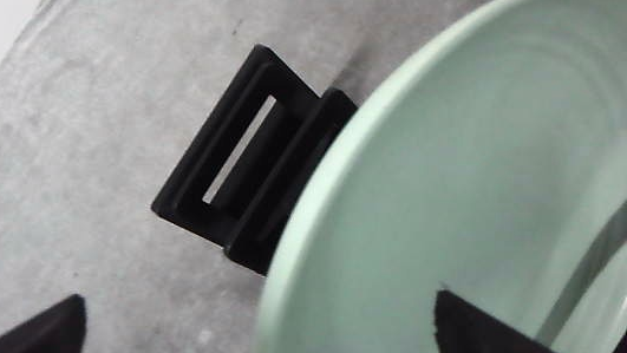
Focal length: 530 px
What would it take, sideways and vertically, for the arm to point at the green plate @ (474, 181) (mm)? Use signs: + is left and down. -65, -14
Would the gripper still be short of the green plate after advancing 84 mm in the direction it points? no
